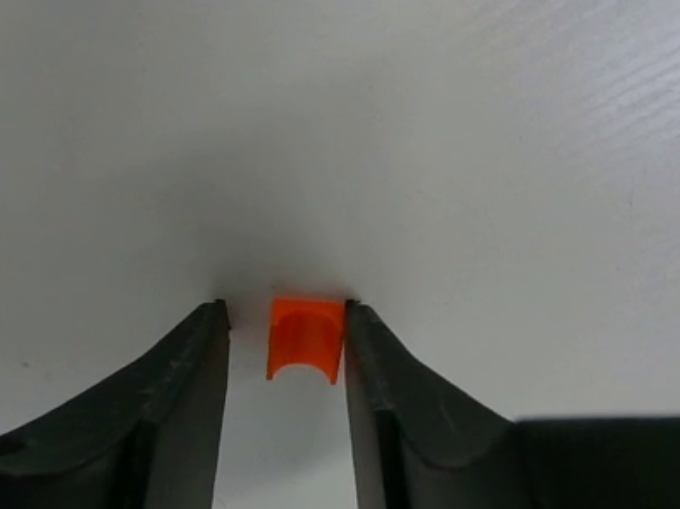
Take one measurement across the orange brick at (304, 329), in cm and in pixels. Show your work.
Physical span ≈ 1.6 cm
Edge pixels: (302, 364), (308, 294)
Span in the image = √((308 − 302)² + (364 − 294)²) = 70 px
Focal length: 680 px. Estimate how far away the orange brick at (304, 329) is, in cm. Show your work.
Distance from the camera = focal length × physical span / span in the image = 680 × 1.6 / 70 = 15.5 cm
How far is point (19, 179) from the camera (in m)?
0.133
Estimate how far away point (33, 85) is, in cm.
12.4
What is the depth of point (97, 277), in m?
0.145
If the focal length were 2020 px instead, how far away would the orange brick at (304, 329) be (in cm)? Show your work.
Distance from the camera = focal length × physical span / span in the image = 2020 × 1.6 / 70 = 46.2 cm
